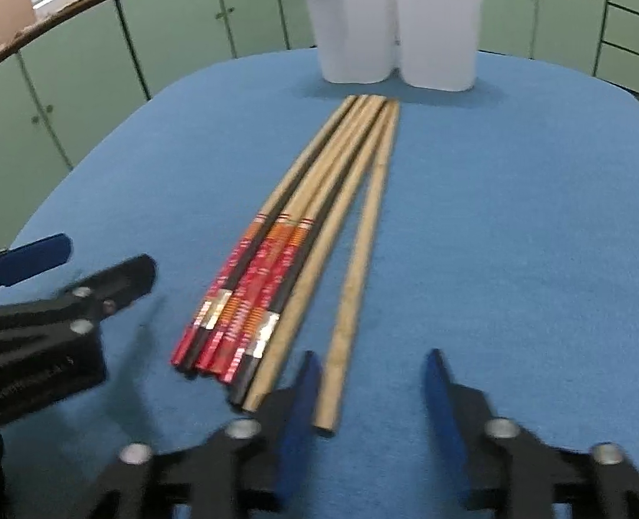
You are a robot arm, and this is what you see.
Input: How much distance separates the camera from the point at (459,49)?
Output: 0.238 m
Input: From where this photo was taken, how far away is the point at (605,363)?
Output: 0.103 m
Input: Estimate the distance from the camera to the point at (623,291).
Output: 0.120 m
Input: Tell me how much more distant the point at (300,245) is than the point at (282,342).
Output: 0.032 m
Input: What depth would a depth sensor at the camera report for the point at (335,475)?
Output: 0.102 m
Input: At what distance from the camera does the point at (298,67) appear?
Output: 0.360 m
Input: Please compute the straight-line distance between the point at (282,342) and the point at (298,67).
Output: 0.331 m
